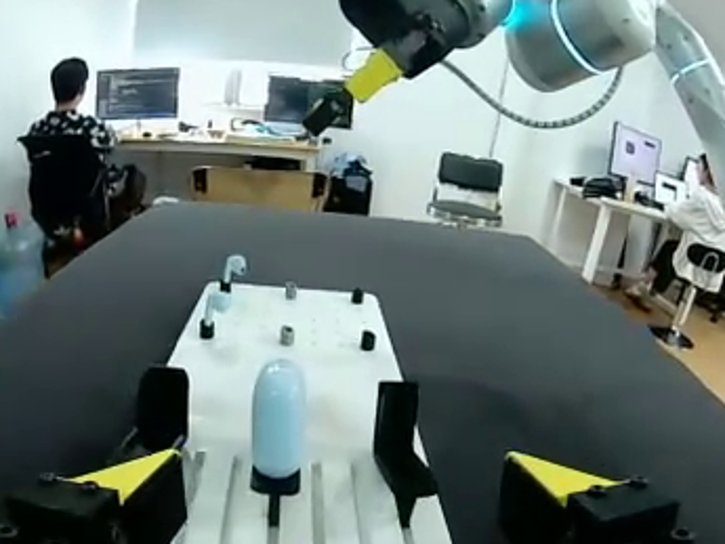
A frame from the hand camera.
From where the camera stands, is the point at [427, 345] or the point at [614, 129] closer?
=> the point at [427, 345]
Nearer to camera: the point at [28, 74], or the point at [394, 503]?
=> the point at [394, 503]
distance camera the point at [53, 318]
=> 1.0 ft
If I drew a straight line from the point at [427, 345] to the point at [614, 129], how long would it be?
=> 8.8 ft
